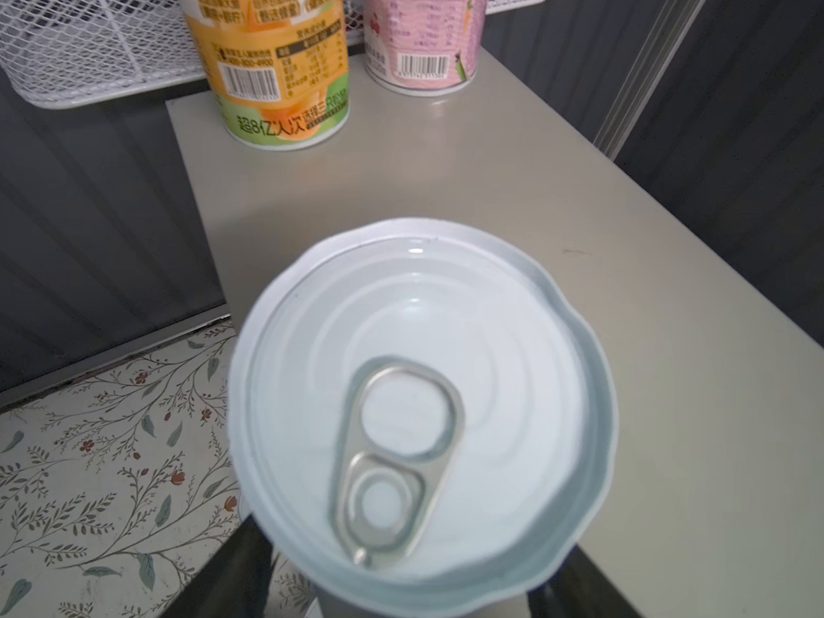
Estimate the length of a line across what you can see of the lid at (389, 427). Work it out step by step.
Actual size ~ 7.3 cm
Opposite edges: (242, 484), (598, 347)
Size in the image = sqrt((598 - 242)**2 + (484 - 347)**2) = 381 px
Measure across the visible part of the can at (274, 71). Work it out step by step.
Actual size ~ 6.9 cm
Opposite edges: (205, 71), (347, 71)
Size in the image = 347 - 205 = 142 px
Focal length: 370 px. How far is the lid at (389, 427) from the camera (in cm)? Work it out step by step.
Distance = focal length * actual size / size in the image = 370 * 7.3 / 381 = 7.1 cm
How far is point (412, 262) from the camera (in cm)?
8.6
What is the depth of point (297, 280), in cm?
8.4
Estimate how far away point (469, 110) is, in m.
0.22
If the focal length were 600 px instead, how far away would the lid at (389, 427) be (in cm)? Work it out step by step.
Distance = focal length * actual size / size in the image = 600 * 7.3 / 381 = 11.5 cm
